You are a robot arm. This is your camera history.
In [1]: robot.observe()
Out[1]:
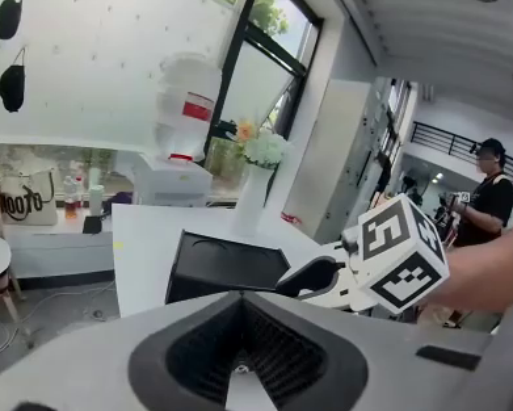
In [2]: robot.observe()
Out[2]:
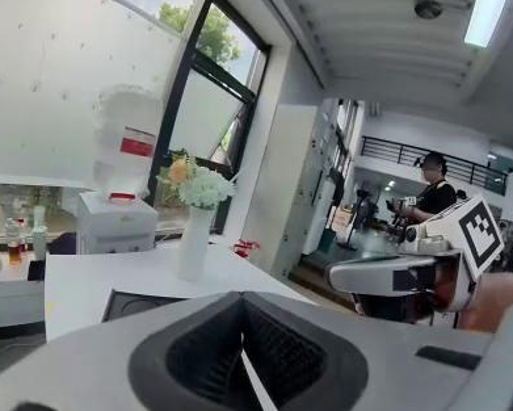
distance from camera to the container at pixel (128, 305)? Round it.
About 32 cm
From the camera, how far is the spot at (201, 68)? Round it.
About 135 cm
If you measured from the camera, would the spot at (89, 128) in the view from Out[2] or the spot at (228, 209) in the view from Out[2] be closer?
The spot at (89, 128) in the view from Out[2]
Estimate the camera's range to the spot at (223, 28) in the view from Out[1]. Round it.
About 116 cm
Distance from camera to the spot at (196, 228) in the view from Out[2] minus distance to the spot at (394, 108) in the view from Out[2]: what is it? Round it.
About -567 cm
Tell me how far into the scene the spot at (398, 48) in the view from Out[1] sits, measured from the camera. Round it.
About 194 cm
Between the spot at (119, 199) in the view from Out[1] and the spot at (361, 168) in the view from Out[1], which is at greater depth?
The spot at (361, 168) in the view from Out[1]
